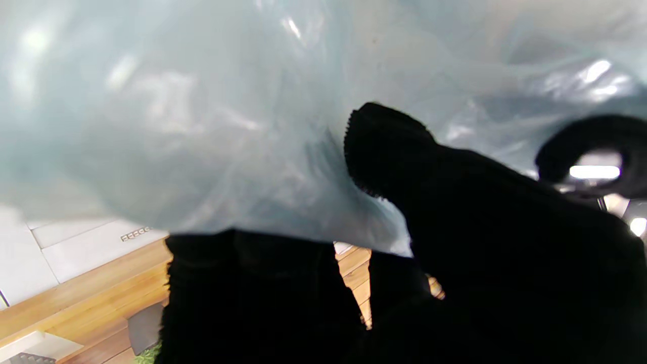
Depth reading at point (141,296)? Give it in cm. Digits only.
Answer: 39.0
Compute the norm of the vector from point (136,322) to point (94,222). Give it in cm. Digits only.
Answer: 14.9
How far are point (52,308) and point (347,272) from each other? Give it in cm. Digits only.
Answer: 43.6
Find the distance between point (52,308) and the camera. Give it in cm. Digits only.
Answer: 34.3
